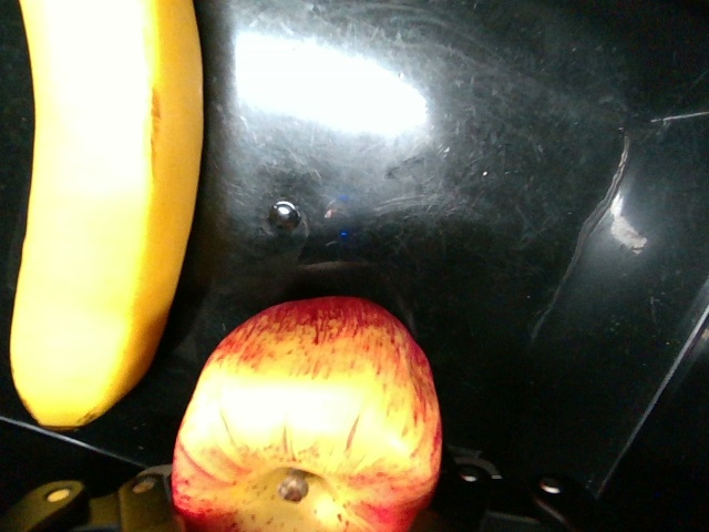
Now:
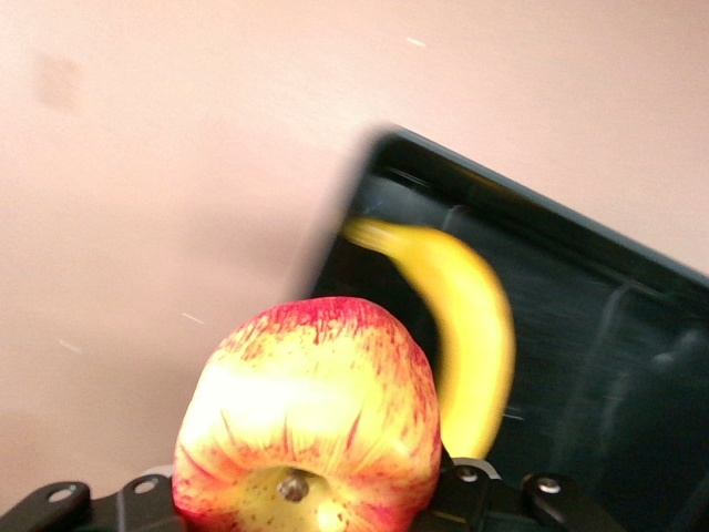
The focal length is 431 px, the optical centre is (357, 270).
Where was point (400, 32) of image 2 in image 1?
out of view
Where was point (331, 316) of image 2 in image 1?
moved
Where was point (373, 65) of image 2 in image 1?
out of view
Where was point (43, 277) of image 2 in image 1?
out of view
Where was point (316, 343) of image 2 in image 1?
moved
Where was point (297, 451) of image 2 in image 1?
moved
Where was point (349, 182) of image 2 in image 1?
out of view
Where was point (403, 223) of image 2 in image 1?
out of view
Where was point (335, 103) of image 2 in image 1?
out of view
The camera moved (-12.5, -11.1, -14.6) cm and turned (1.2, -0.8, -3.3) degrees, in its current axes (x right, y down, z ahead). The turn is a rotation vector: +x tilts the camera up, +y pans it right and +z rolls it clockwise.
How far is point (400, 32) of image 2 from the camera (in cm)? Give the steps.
In image 1: out of view, so can't triangulate
Estimated depth: about 24.8 cm
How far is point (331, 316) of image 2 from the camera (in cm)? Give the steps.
In image 1: it moved, so can't triangulate
Estimated depth: about 11.4 cm
